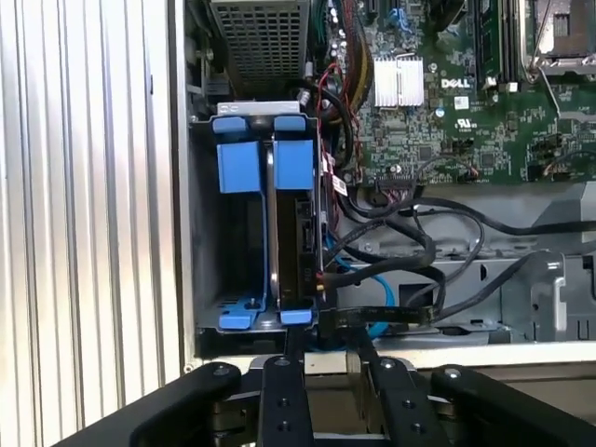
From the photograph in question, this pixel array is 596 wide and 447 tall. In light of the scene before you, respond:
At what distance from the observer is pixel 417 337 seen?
0.680 ft

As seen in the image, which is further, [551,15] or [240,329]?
[551,15]

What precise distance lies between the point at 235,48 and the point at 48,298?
0.289 metres

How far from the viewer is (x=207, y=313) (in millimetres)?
202

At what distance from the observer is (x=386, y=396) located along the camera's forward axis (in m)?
0.091

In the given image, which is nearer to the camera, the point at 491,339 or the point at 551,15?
the point at 491,339

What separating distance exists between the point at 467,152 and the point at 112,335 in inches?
14.75

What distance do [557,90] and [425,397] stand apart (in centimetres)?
36.7

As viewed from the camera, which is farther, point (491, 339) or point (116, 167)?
point (116, 167)

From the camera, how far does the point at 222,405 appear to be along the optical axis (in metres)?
0.098

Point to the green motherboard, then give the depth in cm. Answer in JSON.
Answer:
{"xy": [438, 150], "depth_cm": 33.7}

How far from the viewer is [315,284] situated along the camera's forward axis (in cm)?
20.0

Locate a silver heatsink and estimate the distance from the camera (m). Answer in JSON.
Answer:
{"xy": [399, 81], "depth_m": 0.330}

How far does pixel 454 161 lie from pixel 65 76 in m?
0.376

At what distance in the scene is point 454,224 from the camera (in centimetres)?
34.8

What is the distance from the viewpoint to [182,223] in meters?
0.185

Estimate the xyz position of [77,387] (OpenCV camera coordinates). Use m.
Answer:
(-0.207, 0.151, 0.344)

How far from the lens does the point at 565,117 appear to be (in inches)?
13.28

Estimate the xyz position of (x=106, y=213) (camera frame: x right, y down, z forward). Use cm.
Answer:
(-18.2, -1.4, 35.0)
